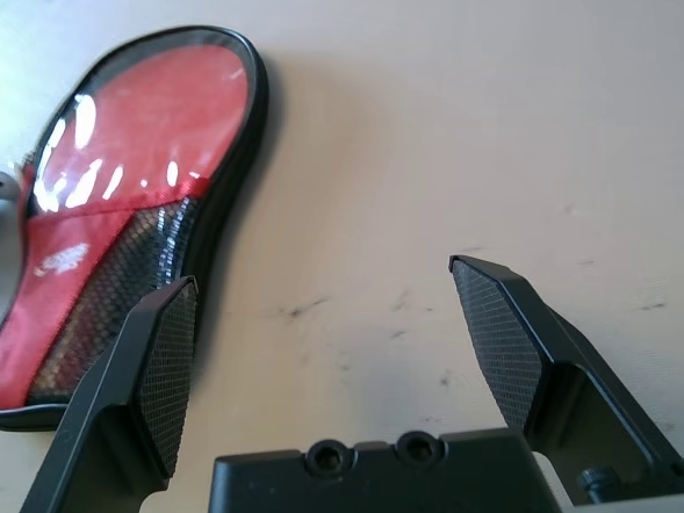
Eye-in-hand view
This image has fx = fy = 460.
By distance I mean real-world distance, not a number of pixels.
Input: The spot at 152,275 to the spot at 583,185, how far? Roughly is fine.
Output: It's about 201 mm.
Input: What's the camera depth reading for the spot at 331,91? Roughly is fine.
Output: Close to 269 mm.
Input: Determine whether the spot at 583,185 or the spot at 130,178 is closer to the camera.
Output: The spot at 583,185 is the nearer one.
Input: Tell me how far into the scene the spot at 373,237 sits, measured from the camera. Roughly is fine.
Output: Close to 219 mm.
